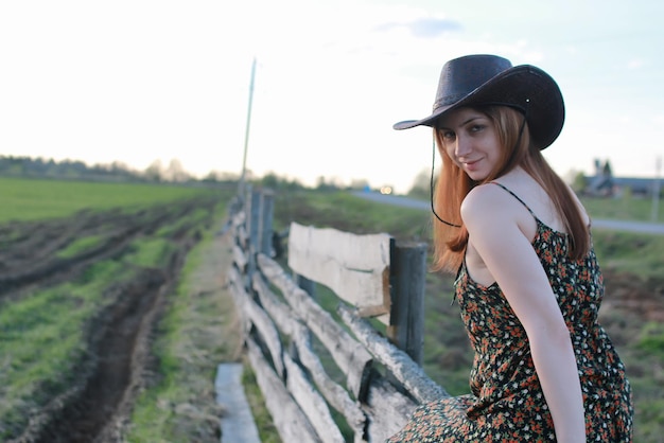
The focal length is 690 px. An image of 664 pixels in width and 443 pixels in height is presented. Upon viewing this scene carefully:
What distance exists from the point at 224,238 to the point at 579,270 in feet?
56.0

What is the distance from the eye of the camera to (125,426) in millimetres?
4480

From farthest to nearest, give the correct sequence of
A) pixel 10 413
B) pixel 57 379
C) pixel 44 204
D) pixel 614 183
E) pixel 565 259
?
pixel 614 183 > pixel 44 204 > pixel 57 379 > pixel 10 413 > pixel 565 259

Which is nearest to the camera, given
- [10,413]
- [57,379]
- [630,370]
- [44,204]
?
[10,413]

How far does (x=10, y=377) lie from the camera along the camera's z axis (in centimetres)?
521

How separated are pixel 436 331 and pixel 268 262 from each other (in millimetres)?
2242

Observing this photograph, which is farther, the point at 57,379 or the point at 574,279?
the point at 57,379

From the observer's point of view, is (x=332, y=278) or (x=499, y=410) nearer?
(x=499, y=410)

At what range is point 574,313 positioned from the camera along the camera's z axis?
1.62m

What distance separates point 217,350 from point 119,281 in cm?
406

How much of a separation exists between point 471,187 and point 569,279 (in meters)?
0.45

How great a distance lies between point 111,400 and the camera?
512cm

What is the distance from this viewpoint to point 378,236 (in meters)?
2.92

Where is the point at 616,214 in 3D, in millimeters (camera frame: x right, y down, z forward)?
(8924, -216, 21672)

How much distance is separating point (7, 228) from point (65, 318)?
12951 mm

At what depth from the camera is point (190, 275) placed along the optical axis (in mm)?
11602

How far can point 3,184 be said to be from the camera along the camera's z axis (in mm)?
47500

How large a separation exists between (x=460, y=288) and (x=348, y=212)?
24489mm

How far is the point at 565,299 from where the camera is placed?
62.4 inches

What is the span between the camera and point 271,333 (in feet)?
17.3

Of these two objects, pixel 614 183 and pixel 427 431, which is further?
pixel 614 183

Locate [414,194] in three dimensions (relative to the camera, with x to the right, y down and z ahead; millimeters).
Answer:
(4758, -1565, 40031)

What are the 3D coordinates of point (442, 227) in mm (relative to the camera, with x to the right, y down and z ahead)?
(324, 17, 2023)
